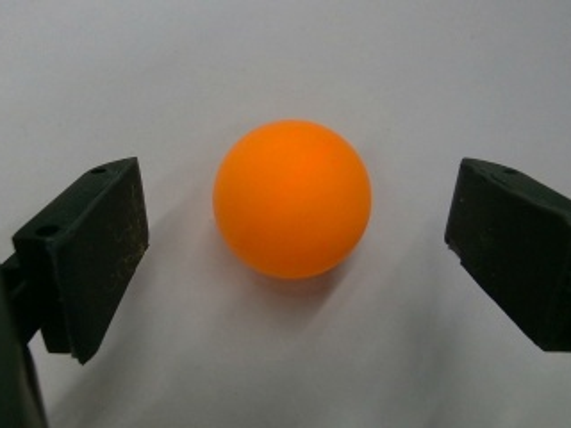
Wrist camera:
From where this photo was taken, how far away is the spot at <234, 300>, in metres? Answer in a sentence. The distance between the lens and the spot at <234, 300> is 0.107 m.
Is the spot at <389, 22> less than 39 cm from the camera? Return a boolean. true
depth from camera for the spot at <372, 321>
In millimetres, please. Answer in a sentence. The distance from the camera to the spot at <372, 321> is 111 mm.
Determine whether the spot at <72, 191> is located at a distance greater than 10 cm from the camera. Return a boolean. false
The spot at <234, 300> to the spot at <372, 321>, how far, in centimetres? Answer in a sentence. The estimated distance from the spot at <372, 321> to the spot at <234, 300> is 3.9 cm.
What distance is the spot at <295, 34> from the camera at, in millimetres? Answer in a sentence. Measured from the camera, the spot at <295, 34> is 150 mm away.
